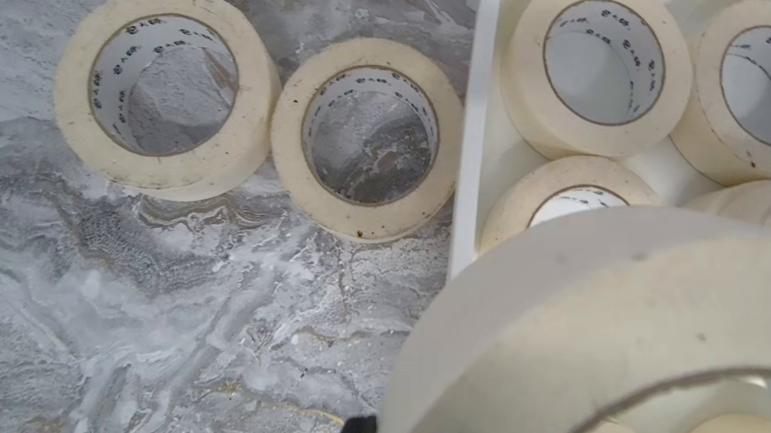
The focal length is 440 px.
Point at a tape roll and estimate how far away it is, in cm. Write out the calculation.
Position in the image: (149, 20)
Opposite edges: (56, 70), (271, 110)
Apparent size = sqrt((271 - 56)^2 + (110 - 70)^2) = 219 px
Physical size: about 11.8 cm
Distance from the camera = focal length * physical size / apparent size = 440 * 11.8 / 219 = 23.7 cm
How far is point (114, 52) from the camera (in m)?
0.257
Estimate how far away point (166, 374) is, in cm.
25.7
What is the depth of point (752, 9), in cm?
29.8
